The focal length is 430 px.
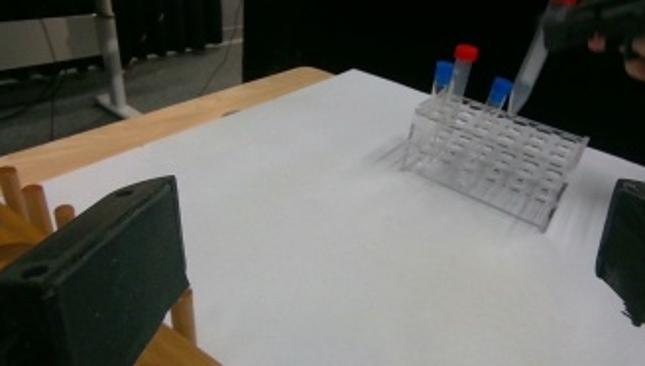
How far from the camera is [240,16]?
2.773 meters

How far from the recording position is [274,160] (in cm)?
44.1

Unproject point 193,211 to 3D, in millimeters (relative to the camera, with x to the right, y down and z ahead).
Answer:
(-105, 23, 357)

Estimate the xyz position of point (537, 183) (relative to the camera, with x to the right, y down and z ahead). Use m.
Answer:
(0.193, 0.001, 0.370)

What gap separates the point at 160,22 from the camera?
7.497 ft

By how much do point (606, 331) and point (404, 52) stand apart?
3.384ft

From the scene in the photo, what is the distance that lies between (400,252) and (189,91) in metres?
1.938

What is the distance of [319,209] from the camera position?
377mm

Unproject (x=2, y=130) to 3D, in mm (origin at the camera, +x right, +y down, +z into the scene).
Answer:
(-1154, -190, 1602)

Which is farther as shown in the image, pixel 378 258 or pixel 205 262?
pixel 378 258

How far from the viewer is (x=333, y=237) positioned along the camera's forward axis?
0.348 meters

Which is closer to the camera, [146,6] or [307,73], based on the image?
[307,73]

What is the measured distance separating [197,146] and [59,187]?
12.8 centimetres

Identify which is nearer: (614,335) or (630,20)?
(614,335)

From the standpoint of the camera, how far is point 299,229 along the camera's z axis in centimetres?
35.1

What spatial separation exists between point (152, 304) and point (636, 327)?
1.145ft

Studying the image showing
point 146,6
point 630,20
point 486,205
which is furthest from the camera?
point 146,6

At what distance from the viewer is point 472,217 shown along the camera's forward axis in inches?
15.48

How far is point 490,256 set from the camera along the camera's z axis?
0.346 m

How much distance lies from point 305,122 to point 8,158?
30.2 centimetres

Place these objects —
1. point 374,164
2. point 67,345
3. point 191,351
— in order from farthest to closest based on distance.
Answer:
point 374,164, point 191,351, point 67,345

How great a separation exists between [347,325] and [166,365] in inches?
5.76

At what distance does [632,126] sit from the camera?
0.786 meters
